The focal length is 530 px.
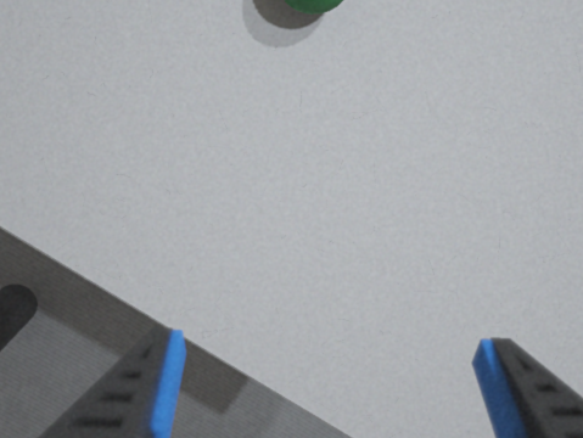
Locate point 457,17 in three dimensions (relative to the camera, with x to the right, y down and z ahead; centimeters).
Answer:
(12.7, -15.5, 41.4)

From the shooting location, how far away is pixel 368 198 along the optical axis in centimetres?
42.0

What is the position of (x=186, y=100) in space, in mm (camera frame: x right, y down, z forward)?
(-77, -87, 385)

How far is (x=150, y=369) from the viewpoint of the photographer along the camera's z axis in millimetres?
89

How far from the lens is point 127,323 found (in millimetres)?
1166

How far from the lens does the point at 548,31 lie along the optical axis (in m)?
0.430

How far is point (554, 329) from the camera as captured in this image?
0.466 m

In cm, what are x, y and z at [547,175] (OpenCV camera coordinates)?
(21.1, -3.6, 44.6)

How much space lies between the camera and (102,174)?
381mm

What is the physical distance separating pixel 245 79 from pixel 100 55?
103 mm

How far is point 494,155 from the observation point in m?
0.435

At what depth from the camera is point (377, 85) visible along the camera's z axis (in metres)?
0.410

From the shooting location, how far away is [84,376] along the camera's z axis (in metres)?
1.163
